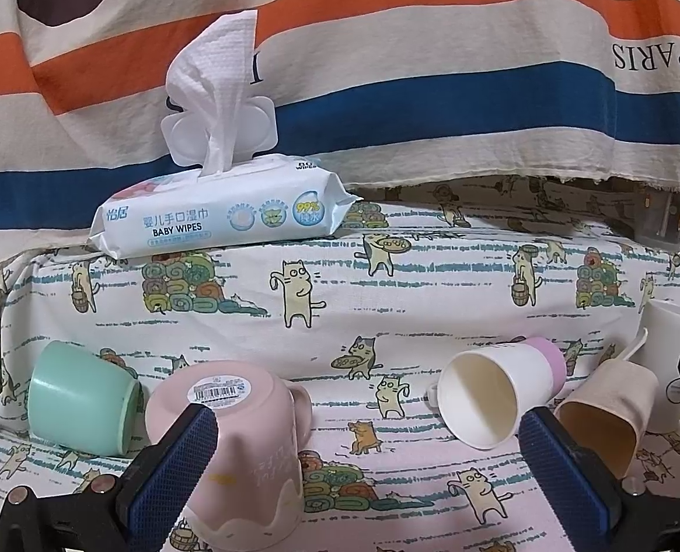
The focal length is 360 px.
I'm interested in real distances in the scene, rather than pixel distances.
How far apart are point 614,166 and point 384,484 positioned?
414 millimetres

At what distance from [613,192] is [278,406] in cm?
59.0

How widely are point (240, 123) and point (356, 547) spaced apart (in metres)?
0.323

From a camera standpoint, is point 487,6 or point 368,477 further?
point 487,6

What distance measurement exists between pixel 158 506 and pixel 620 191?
2.187 feet

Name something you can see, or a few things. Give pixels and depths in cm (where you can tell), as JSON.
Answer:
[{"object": "white-and-pink cup", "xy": [495, 391], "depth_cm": 26.5}, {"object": "beige cup", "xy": [609, 415]}, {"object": "mint cup", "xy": [77, 398], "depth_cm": 21.9}, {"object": "pink mug", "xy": [245, 456], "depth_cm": 14.8}, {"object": "striped cloth", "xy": [367, 59], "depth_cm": 29.6}]

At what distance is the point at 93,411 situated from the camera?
0.728ft

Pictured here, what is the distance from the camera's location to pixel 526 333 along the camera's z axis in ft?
0.987

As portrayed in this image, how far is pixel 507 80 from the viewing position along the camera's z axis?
0.280 meters

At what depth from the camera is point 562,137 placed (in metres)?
0.253

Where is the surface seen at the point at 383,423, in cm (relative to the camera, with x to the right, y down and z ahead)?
(3.6, 12.5, 28.3)

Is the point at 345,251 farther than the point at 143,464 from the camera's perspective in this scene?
Yes

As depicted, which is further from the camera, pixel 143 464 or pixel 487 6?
pixel 487 6

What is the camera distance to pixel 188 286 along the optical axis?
273mm

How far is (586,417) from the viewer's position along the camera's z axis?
0.726ft

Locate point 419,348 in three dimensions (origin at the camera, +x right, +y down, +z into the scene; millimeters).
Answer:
(68, 62, 298)

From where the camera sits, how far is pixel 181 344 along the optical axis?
283mm

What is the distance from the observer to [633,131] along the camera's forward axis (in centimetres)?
29.5
